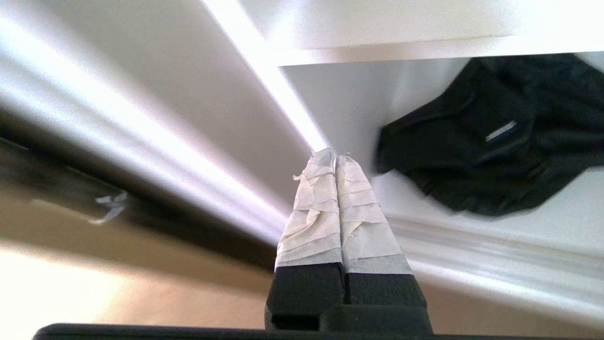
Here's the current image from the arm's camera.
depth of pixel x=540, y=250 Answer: About 513 mm.
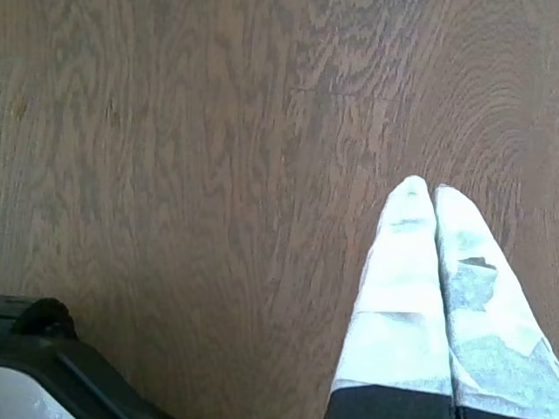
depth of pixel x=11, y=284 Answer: About 659 mm.
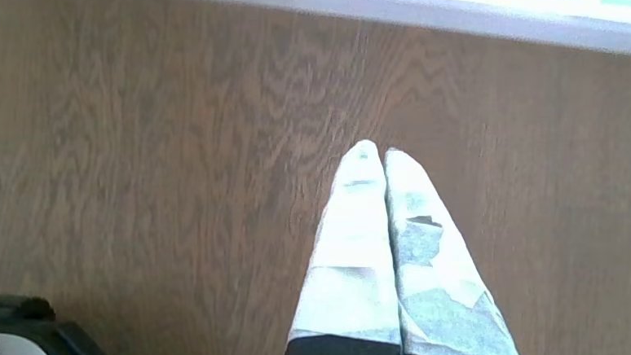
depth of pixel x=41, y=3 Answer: About 705 mm.
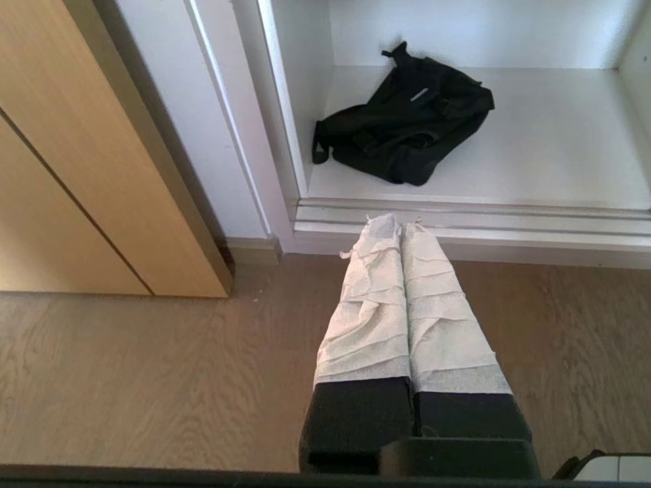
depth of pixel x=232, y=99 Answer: About 645 mm.
